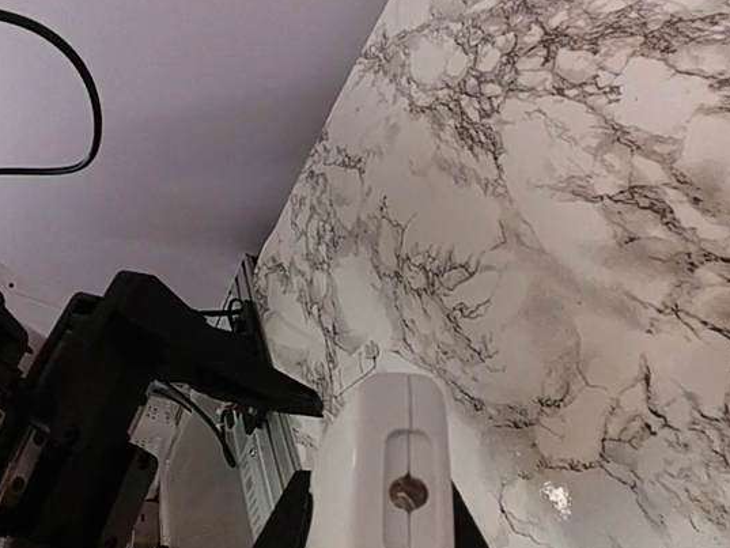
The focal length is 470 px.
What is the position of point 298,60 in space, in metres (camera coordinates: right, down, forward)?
(-0.091, -0.291, 0.590)

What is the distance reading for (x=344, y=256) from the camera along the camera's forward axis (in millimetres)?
434

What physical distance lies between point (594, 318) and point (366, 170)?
0.970ft

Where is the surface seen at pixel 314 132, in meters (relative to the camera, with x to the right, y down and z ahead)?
(-0.072, -0.203, 0.652)

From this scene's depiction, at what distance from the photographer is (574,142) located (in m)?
0.234

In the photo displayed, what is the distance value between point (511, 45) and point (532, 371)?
0.230 m

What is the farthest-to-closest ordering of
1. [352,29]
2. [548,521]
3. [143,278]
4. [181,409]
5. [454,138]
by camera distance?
1. [181,409]
2. [352,29]
3. [454,138]
4. [548,521]
5. [143,278]

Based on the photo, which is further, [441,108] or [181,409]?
[181,409]

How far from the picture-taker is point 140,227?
2.150ft

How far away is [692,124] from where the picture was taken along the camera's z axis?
17.1 cm

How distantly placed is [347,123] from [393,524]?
1.685 feet

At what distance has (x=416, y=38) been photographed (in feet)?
1.431

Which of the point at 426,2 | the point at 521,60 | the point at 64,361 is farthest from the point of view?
the point at 426,2

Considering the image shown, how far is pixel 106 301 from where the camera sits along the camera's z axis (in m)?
0.153

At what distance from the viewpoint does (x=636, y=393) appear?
0.169 meters

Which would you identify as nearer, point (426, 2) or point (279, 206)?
point (426, 2)

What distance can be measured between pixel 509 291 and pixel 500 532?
128 mm

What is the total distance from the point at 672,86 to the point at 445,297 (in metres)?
0.184

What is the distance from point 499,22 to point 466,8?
0.214 ft

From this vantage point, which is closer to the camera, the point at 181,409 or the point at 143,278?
the point at 143,278

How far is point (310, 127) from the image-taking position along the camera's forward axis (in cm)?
64.6

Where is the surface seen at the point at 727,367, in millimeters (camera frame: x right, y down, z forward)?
(136, 37, 138)

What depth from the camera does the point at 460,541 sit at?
66mm
